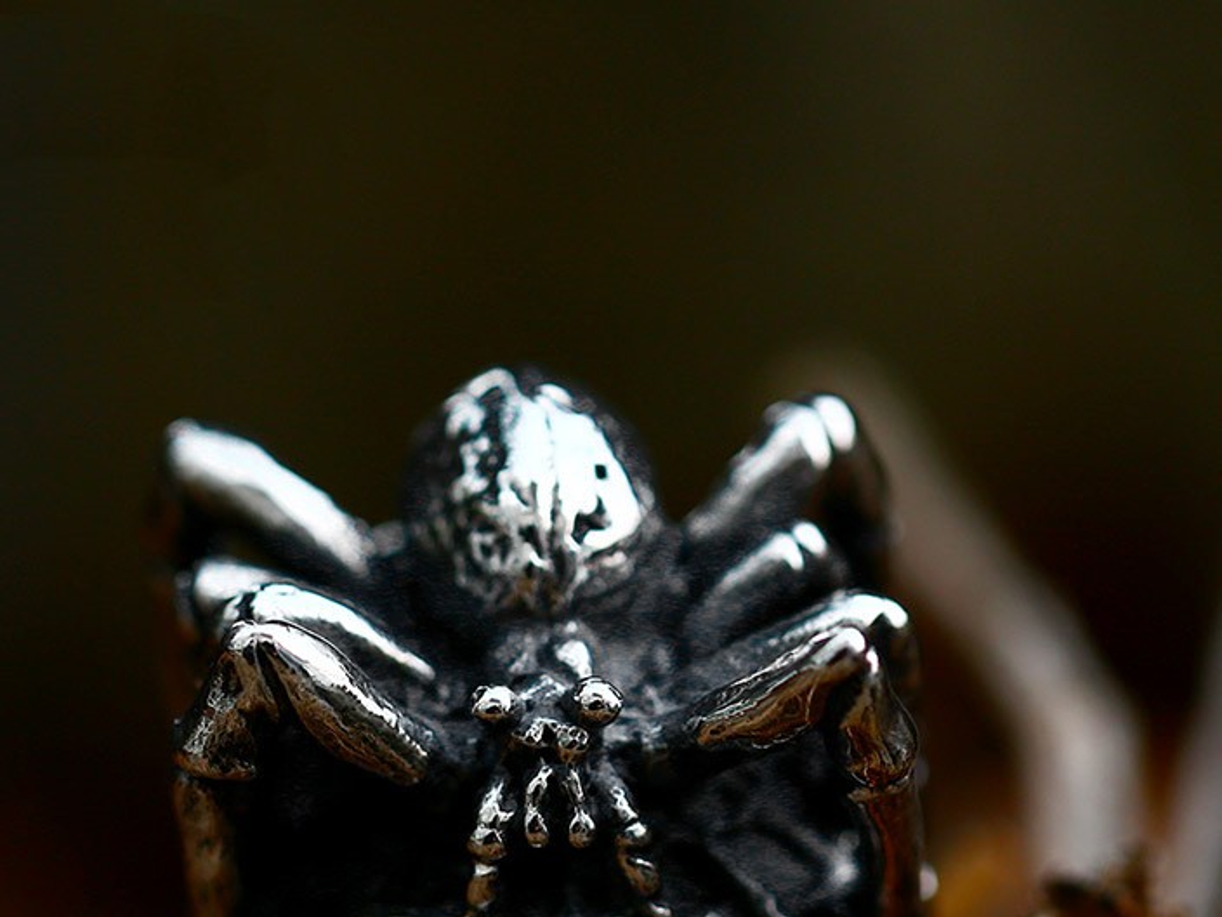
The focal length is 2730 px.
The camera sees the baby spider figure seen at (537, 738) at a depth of 79 mm.
